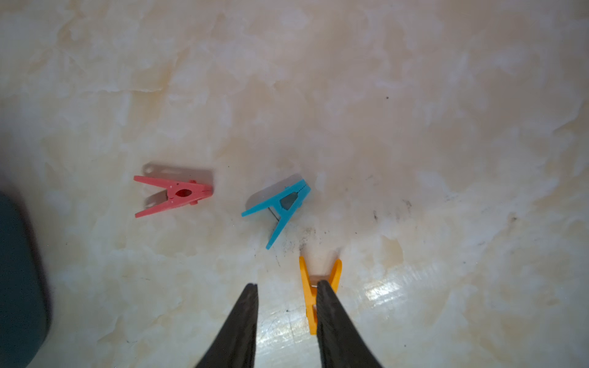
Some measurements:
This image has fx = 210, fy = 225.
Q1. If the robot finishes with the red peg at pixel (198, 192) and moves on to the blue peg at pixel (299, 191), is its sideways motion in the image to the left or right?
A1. right

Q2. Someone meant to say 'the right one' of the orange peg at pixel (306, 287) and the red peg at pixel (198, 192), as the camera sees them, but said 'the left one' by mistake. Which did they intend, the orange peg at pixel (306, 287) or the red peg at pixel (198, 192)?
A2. the orange peg

